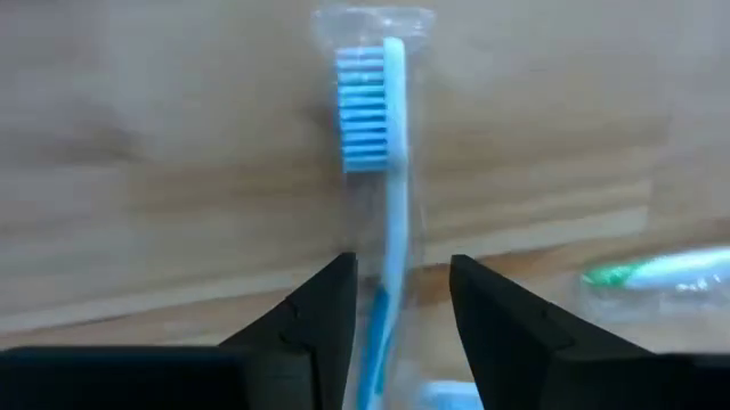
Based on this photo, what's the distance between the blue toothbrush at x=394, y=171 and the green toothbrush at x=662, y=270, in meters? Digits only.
0.109
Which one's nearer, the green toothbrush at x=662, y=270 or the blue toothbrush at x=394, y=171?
blue toothbrush
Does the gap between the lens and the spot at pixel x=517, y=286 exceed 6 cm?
Yes.
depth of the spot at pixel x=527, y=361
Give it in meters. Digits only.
0.061
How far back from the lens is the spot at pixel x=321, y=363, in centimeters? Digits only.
6.4
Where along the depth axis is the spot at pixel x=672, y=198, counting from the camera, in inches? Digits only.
5.0
